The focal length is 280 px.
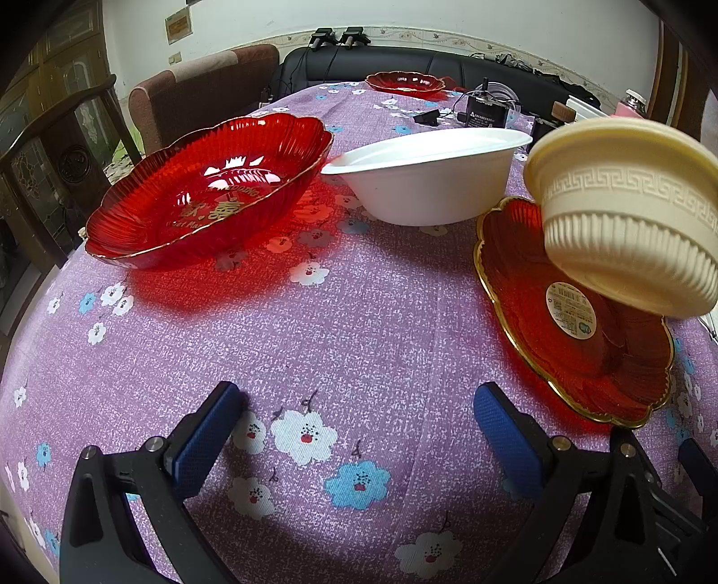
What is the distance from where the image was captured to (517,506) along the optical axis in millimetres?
78

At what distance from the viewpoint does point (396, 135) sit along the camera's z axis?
0.918ft

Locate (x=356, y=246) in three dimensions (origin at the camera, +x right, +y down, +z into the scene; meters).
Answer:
(-0.001, -0.034, 0.165)

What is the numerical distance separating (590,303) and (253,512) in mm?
219

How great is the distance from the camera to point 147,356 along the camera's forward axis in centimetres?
11.9

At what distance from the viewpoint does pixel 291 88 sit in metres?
1.144

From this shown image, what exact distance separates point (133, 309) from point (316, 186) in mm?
166

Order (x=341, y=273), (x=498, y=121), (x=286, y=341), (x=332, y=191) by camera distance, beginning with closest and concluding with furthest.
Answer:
(x=286, y=341) → (x=341, y=273) → (x=332, y=191) → (x=498, y=121)

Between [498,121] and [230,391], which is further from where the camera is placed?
[498,121]

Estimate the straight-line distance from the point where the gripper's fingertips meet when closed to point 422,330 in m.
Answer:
0.038

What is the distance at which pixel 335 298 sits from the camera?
0.142 m

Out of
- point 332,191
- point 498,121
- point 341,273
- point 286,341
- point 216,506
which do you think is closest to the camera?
point 216,506

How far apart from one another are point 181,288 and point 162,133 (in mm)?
1224

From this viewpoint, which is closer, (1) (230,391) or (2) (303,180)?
(1) (230,391)

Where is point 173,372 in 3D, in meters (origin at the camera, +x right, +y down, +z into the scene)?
(-0.094, 0.036, 0.115)

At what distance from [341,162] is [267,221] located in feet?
0.224

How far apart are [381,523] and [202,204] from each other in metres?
0.244

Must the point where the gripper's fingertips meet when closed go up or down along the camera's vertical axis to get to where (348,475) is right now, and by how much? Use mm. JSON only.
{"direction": "down", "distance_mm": 32}

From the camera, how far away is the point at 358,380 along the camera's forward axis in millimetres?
117

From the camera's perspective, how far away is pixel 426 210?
0.126m

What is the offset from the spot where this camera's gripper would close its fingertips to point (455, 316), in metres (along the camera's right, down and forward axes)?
(0.050, -0.028, 0.005)

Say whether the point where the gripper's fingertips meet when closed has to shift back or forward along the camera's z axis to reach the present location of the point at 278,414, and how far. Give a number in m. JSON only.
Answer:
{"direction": "back", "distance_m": 0.023}

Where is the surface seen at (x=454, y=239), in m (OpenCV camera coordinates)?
(0.063, -0.041, 0.169)

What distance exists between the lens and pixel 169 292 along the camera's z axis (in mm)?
145

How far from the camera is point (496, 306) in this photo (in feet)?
0.339

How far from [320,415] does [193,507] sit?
0.244 feet
